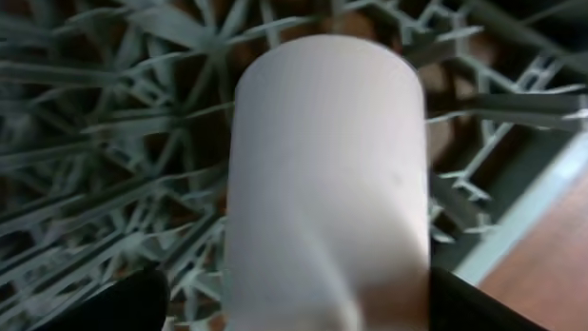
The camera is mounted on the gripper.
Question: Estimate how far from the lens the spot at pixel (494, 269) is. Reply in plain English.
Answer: Along the camera's viewing axis, the spot at pixel (494, 269) is 8.8in out.

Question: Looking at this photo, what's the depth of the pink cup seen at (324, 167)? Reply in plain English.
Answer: The depth of the pink cup seen at (324, 167) is 3.2in.

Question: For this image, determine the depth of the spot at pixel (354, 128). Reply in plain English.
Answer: Seen from the camera, the spot at pixel (354, 128) lies at a depth of 3.3in.

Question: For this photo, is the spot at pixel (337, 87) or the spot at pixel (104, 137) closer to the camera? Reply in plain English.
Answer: Checking the spot at pixel (337, 87) against the spot at pixel (104, 137), the one with less depth is the spot at pixel (337, 87).

